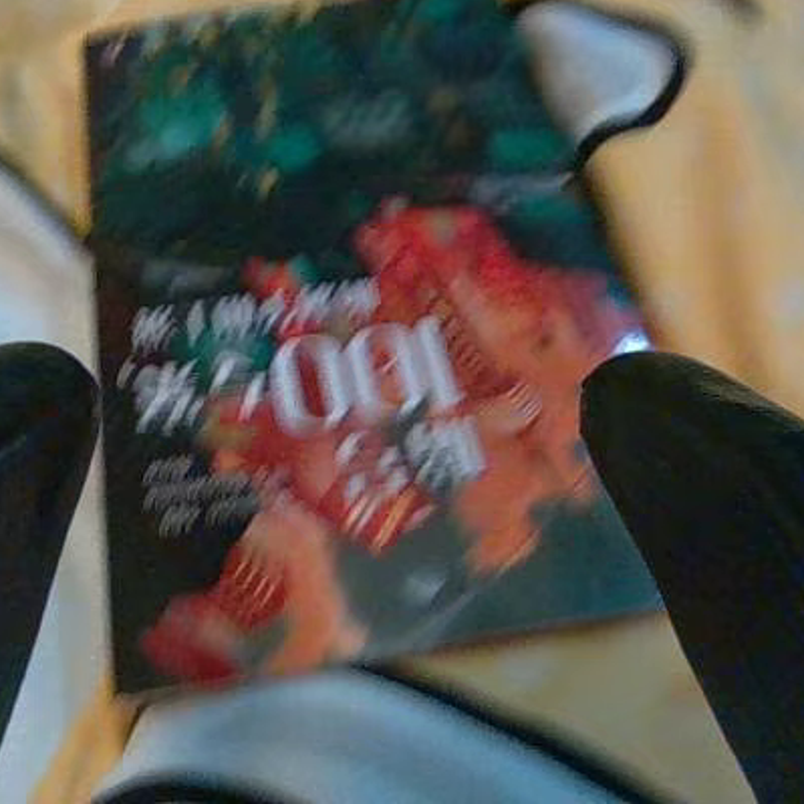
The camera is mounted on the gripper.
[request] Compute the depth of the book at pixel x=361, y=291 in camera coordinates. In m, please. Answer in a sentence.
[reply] The book at pixel x=361, y=291 sits 0.218 metres from the camera.
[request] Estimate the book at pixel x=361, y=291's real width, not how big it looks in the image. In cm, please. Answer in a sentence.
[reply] In reality, the book at pixel x=361, y=291 is 13.8 centimetres wide.
